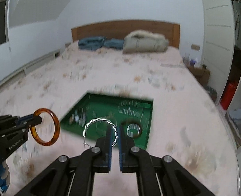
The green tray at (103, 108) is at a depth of 0.43 m.
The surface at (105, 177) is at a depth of 0.21 m.
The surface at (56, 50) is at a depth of 1.84 m.
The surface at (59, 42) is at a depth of 1.82 m.
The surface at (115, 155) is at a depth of 0.26 m.
